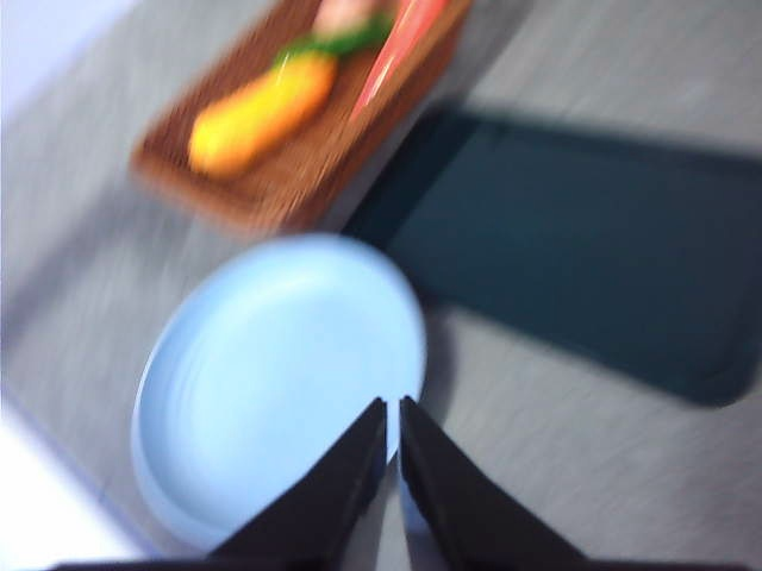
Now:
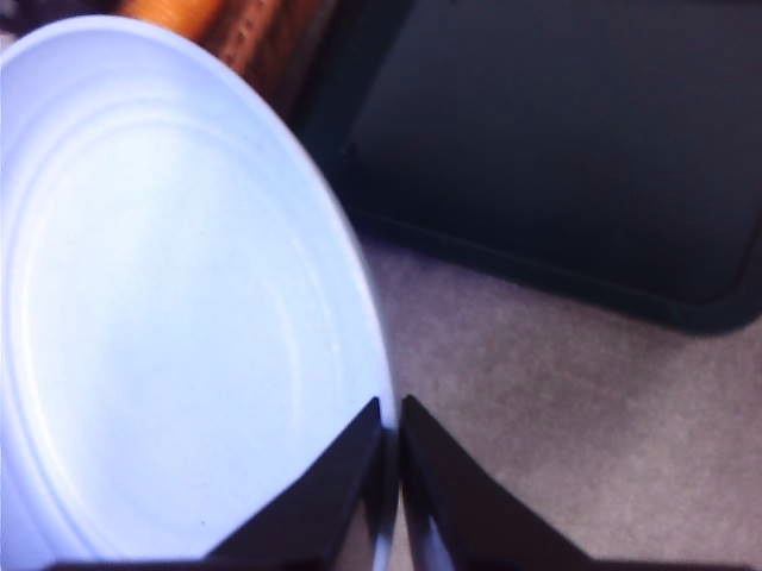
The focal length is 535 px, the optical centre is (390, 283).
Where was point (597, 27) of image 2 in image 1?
[627, 164]
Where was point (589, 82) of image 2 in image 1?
[619, 202]
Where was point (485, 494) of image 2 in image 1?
on the gripper
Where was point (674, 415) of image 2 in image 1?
[676, 469]
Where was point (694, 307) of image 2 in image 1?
[697, 381]
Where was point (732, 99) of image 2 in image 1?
[732, 228]
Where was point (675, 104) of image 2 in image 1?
[687, 226]
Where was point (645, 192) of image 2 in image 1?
[660, 287]
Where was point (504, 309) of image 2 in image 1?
[534, 367]
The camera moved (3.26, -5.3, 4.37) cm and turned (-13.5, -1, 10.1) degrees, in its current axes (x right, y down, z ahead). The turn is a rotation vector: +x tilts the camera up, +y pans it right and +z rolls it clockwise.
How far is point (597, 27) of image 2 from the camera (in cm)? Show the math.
Same point in image 1: (627, 164)
Lens distortion: small
Without the rotation = (627, 164) rotated by (13.5, 1, -10.1) degrees = (623, -26)
Disparity in y = -26 − 27 = -53 px
Pixels from centre = -26 − 283 = -309 px
Depth = (focal length × move down − pixels from centre × move ahead) / disparity = (535 × (-5.3) − (-309) × 4.37) / (-53) = (-2835.5 − (-1350.33)) / (-53) = -1485.17 / (-53) = 28.0 cm
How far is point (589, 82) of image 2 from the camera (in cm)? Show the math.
Same point in image 1: (619, 202)
Lens distortion: small
Without the rotation = (619, 202) rotated by (13.5, 1, -10.1) degrees = (617, 20)
Disparity in y = 20 − 82 = -62 px
Pixels from centre = 20 − 283 = -263 px
Depth = (focal length × move down − pixels from centre × move ahead) / disparity = (535 × (-5.3) − (-263) × 4.37) / (-62) = (-2835.5 − (-1149.31)) / (-62) = -1686.19 / (-62) = 27.2 cm
